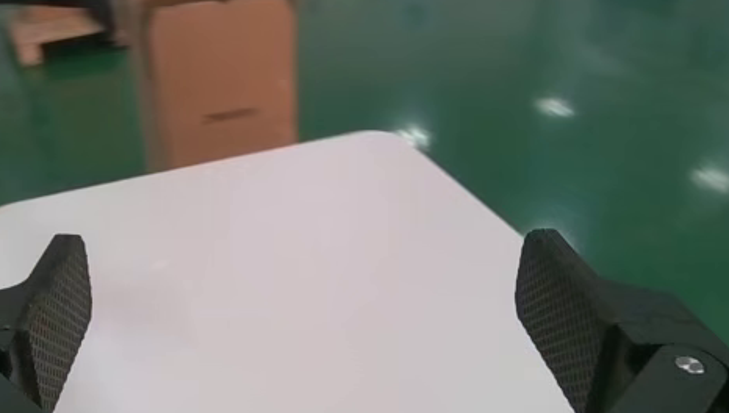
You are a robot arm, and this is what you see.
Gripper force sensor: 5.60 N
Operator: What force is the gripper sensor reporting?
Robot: 5.60 N
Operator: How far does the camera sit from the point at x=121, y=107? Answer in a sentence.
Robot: The estimated depth of the point at x=121, y=107 from the camera is 8.9 feet.
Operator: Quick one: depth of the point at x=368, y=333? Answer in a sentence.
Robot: The estimated depth of the point at x=368, y=333 from the camera is 2.2 feet.
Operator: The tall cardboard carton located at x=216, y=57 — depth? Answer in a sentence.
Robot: The tall cardboard carton located at x=216, y=57 sits 4.2 feet from the camera.
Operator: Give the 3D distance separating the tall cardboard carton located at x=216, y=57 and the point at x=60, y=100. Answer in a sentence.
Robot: The distance separating the tall cardboard carton located at x=216, y=57 and the point at x=60, y=100 is roughly 6.1 feet.
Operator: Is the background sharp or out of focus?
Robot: The background is blurry and out of focus.
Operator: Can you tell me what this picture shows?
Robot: A robot gripper's two dark, textured fingers are held over an empty white surface with a rounded corner, with a brown cardboard box and a shiny green floor behind it.
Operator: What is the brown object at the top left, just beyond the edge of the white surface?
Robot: A cardboard box
